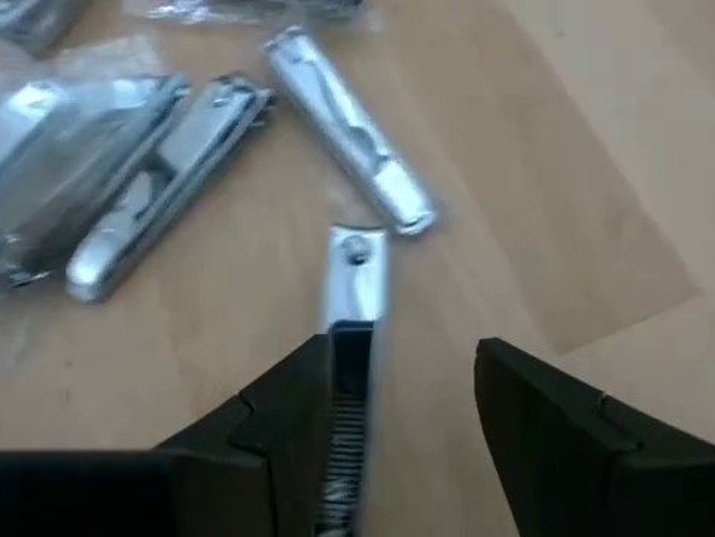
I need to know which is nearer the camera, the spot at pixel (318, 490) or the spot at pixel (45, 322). The spot at pixel (318, 490)
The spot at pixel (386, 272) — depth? 135 mm
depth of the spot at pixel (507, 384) 86 mm
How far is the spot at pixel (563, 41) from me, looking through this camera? 170 mm
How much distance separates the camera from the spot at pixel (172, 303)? 131 mm
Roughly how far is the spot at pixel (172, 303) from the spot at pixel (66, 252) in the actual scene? 34 mm
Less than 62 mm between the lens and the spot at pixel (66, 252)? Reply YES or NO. NO
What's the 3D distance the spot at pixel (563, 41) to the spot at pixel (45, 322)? 189 mm
